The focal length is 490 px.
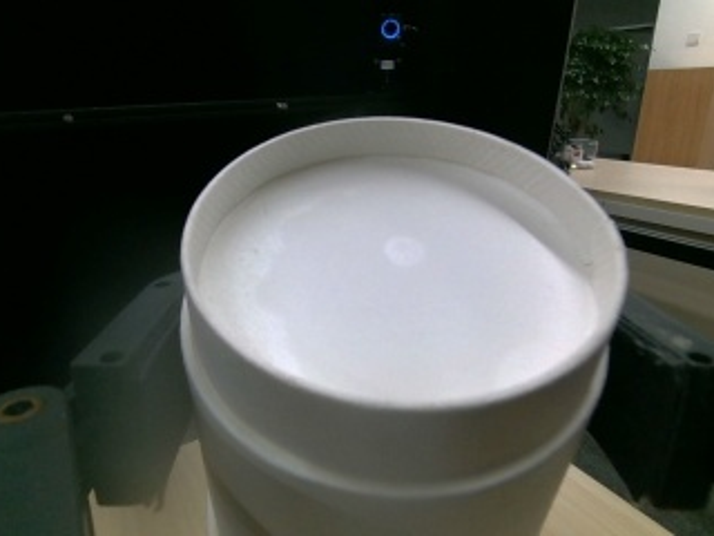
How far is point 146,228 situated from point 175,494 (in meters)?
0.794

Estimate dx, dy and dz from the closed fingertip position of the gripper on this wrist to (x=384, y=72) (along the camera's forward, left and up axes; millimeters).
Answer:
(1298, -76, 574)

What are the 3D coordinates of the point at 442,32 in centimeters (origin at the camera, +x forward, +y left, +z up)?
(129.9, -22.7, 62.8)

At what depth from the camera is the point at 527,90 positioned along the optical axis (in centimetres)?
123.7

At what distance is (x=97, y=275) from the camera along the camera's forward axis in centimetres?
113.3

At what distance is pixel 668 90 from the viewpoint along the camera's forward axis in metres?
3.942

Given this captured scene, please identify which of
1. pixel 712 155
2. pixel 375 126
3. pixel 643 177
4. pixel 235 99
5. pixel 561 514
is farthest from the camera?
pixel 712 155

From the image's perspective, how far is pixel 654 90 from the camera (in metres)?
4.039

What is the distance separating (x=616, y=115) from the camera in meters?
4.197

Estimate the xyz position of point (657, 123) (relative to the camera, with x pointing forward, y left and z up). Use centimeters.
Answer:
(401.1, -241.9, 116.4)

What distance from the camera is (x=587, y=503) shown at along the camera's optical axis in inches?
20.52

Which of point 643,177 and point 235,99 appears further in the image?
point 643,177

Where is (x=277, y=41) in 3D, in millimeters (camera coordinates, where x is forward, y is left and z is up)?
(1242, 206, 587)

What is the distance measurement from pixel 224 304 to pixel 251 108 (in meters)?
1.270

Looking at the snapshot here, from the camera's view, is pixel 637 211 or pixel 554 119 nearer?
pixel 554 119

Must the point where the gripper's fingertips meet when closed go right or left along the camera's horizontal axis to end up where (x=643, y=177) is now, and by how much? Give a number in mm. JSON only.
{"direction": "right", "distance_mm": 976}

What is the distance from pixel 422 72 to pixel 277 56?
405mm

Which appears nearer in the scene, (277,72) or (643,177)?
(277,72)

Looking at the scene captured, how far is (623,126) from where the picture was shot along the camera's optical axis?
423.3cm

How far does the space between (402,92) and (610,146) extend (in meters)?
3.533

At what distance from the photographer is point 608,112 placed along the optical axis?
13.713ft

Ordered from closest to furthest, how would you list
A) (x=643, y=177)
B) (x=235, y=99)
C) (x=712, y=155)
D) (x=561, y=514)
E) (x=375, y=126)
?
(x=375, y=126) < (x=561, y=514) < (x=235, y=99) < (x=643, y=177) < (x=712, y=155)

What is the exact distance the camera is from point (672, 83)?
3.913 meters

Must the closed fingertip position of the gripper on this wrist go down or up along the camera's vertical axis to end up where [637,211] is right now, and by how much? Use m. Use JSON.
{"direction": "up", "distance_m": 0.168}

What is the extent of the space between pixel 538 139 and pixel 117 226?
1.074 meters

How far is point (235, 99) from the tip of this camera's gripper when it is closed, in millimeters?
1239

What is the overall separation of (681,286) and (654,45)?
12.300 feet
